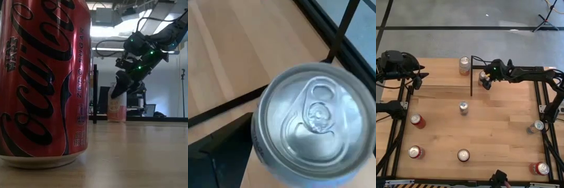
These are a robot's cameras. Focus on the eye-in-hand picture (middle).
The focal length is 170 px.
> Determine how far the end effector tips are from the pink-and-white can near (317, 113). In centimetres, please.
2.6 centimetres
